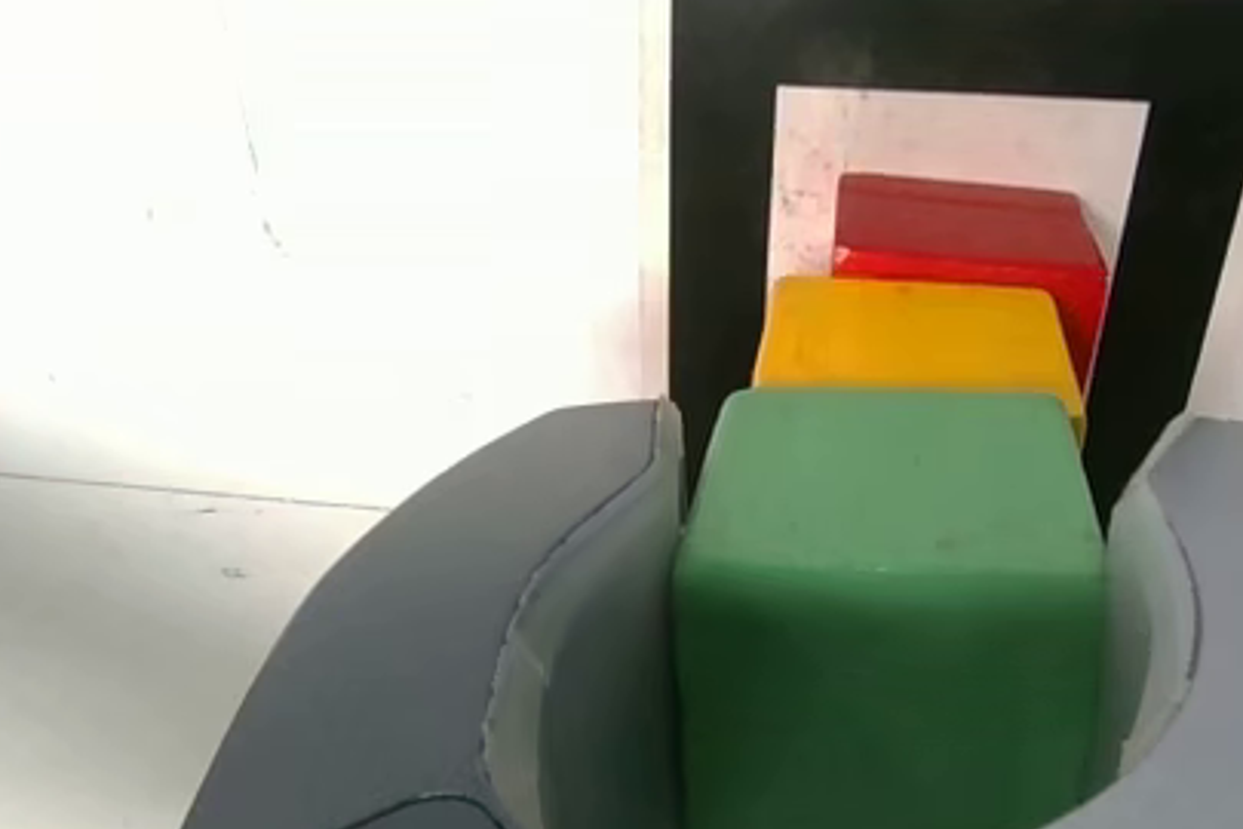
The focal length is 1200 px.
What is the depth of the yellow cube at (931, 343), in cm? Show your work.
Actual size ~ 4.0 cm
Edge pixels: (768, 315), (1073, 368)
Size in the image = sqrt((1073 - 768)**2 + (368 - 315)**2) = 310 px
Depth = focal length * actual size / size in the image = 1200 * 4.0 / 310 = 15.5 cm
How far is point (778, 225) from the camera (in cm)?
21.5
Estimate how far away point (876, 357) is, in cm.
15.1
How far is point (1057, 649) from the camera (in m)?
0.107
